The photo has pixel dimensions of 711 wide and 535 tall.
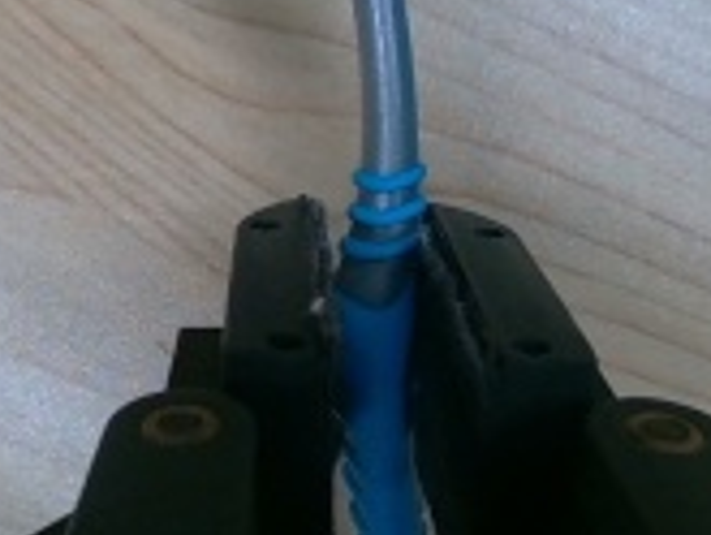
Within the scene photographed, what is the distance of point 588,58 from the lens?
122 mm

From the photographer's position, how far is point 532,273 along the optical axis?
0.09 meters

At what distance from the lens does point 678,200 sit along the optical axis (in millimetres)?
125

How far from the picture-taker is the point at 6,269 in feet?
0.40

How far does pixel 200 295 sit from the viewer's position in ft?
0.40

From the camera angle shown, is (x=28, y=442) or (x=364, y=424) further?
(x=28, y=442)

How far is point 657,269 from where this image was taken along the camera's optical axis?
0.13m

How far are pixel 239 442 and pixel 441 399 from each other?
2.4 cm

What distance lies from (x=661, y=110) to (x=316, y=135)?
0.04 metres

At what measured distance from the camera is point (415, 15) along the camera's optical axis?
12.0cm

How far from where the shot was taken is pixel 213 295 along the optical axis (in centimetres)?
12.3

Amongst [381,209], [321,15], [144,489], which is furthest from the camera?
[321,15]

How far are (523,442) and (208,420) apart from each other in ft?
0.08

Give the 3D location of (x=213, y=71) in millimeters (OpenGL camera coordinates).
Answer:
(-19, 25, -120)

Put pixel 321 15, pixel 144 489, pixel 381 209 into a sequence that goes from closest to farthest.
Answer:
pixel 144 489 < pixel 381 209 < pixel 321 15

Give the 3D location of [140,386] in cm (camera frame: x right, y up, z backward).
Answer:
(-2.9, -1.6, -12.4)

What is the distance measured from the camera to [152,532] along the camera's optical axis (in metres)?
0.06

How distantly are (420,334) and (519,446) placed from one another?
0.02 m

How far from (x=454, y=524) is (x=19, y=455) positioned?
0.07 meters

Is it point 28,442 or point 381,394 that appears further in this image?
point 28,442

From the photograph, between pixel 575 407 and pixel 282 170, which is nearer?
pixel 575 407

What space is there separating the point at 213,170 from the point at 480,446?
0.194 ft

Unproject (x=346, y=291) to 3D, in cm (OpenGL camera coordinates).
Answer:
(-0.1, -0.2, -9.3)
